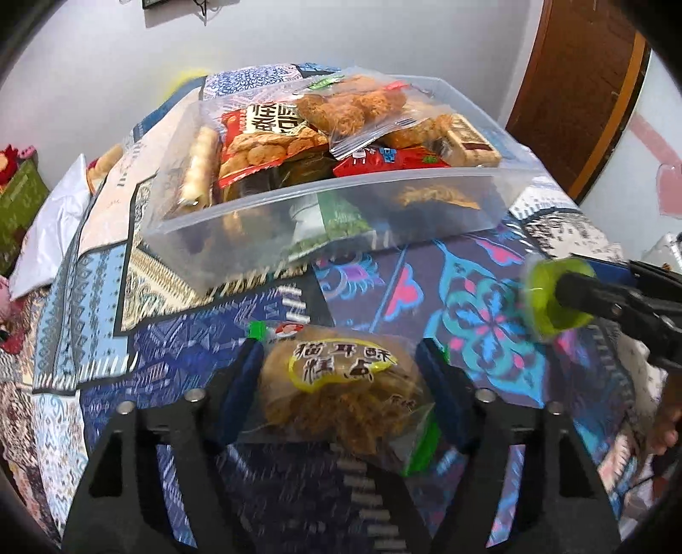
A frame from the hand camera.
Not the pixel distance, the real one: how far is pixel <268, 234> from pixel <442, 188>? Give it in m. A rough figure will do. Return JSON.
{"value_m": 0.10}

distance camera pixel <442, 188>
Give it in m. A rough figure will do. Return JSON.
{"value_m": 0.13}

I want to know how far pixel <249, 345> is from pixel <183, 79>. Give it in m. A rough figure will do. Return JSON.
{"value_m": 1.28}

